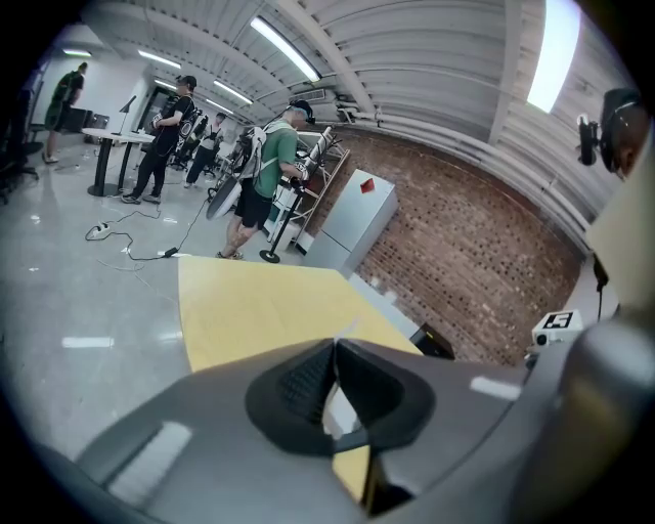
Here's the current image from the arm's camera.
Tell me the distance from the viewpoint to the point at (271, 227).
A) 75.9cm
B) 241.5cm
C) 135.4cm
B) 241.5cm
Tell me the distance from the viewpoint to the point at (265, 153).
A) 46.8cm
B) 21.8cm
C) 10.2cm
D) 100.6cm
D) 100.6cm
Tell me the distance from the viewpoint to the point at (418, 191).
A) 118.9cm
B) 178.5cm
B) 178.5cm
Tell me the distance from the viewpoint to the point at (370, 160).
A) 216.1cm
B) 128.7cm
A) 216.1cm
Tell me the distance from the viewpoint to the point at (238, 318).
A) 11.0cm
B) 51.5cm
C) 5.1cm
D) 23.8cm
D) 23.8cm
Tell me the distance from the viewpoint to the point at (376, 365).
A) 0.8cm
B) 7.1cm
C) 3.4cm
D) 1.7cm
B) 7.1cm
